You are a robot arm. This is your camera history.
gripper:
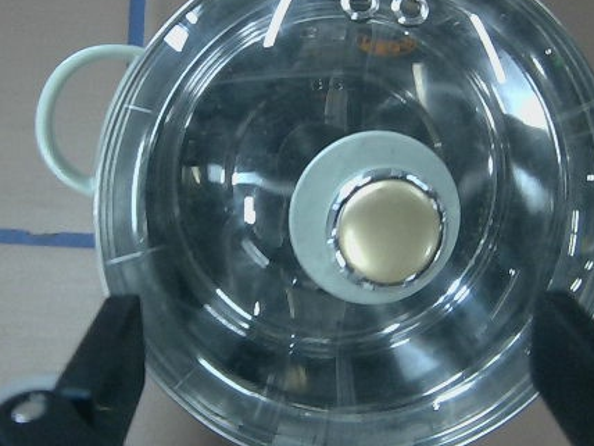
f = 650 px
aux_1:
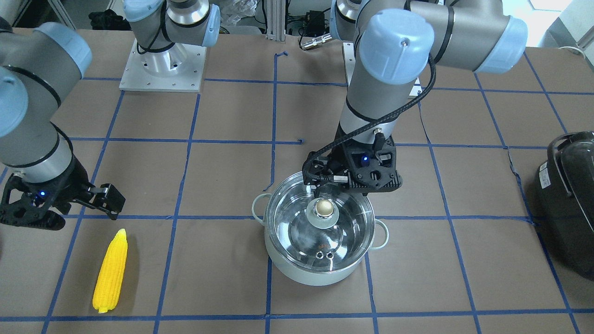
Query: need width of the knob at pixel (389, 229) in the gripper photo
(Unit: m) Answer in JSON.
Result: {"result_m": 0.037}
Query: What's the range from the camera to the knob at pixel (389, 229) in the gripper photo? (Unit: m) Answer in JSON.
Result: {"result_m": 0.237}
